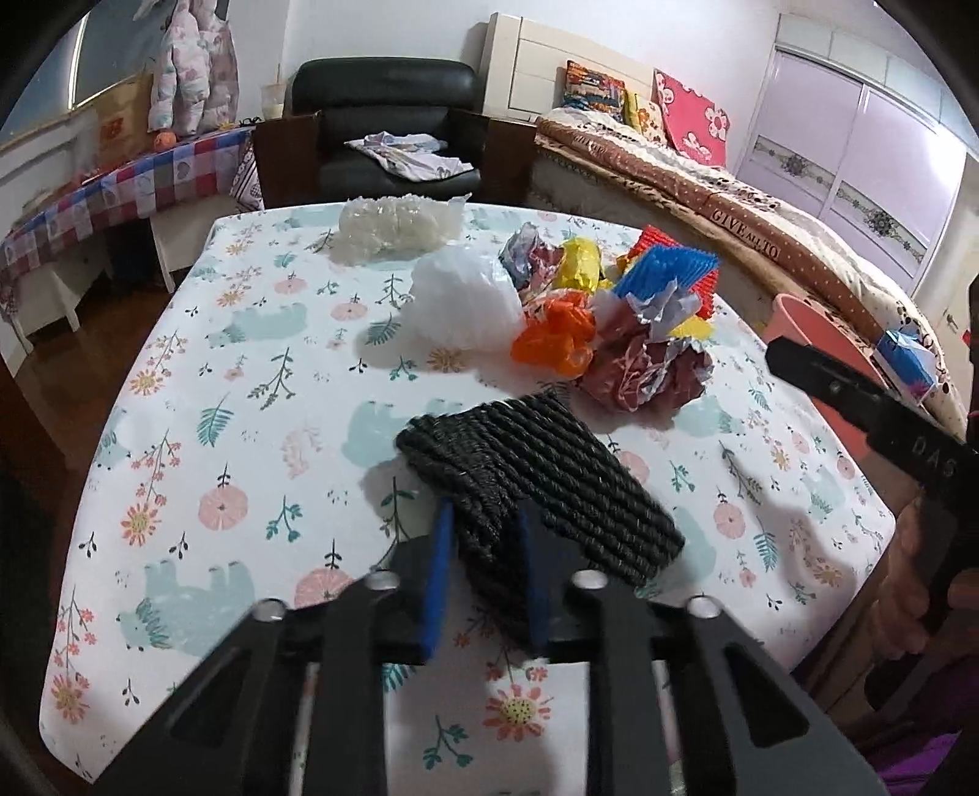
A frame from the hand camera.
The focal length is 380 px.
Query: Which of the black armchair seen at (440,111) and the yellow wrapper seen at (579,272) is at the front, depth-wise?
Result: The yellow wrapper
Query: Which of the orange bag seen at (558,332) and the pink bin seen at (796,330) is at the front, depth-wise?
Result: The orange bag
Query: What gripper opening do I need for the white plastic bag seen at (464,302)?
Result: 5.8 cm
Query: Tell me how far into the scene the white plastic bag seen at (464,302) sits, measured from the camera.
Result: 17.8 cm
